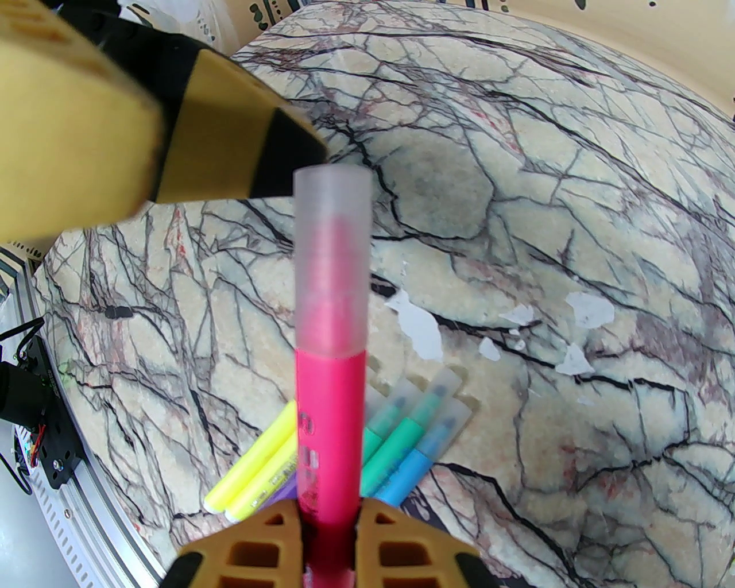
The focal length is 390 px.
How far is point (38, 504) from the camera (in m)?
0.271
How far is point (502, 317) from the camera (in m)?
0.220
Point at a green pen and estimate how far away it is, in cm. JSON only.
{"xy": [389, 456], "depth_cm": 19.5}
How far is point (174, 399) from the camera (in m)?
0.271
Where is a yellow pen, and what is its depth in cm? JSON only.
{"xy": [271, 440], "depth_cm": 22.0}
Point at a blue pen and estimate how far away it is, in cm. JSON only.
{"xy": [452, 417], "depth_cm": 19.4}
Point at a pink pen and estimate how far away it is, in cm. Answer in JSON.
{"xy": [333, 194], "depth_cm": 6.9}
